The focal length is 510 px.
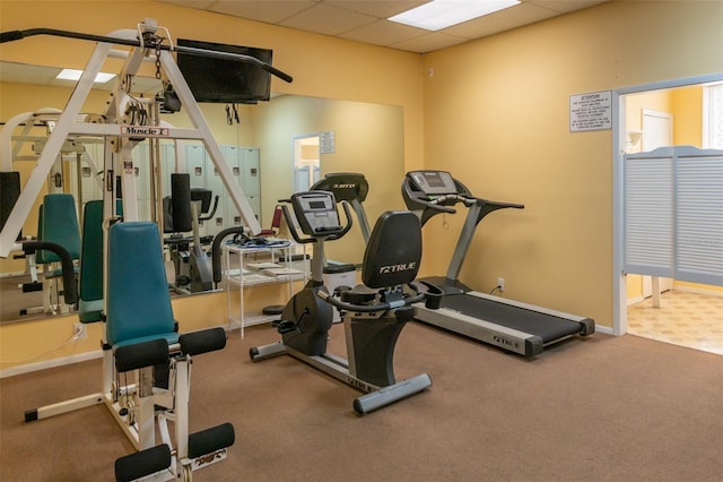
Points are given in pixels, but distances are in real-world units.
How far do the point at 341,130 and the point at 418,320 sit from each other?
7.47ft

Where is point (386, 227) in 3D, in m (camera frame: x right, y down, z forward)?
(0.15, -0.08, 2.97)

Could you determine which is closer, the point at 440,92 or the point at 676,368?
the point at 676,368

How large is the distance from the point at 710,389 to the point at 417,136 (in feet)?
12.8

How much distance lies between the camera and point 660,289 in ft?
19.0

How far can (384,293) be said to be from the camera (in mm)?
3109

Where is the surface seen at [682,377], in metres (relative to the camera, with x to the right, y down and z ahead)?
(2.19, 0.93, 3.50)

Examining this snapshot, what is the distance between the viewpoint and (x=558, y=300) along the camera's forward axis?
4832 mm

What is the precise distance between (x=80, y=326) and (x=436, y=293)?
277 centimetres

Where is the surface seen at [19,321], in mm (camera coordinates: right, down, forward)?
(-2496, 590, 3748)

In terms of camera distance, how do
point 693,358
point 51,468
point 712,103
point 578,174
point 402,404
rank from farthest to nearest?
1. point 712,103
2. point 578,174
3. point 693,358
4. point 402,404
5. point 51,468

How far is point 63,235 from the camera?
3.55 m

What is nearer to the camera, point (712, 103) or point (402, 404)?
point (402, 404)

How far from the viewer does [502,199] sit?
5293mm

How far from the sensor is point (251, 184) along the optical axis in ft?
16.7

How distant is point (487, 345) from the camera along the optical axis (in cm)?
423

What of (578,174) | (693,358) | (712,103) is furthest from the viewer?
(712,103)

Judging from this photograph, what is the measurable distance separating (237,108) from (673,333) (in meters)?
4.42

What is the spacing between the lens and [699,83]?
3816mm

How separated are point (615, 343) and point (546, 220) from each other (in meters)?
1.27

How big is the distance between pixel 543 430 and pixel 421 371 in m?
1.08

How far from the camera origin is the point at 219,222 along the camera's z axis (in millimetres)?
4992
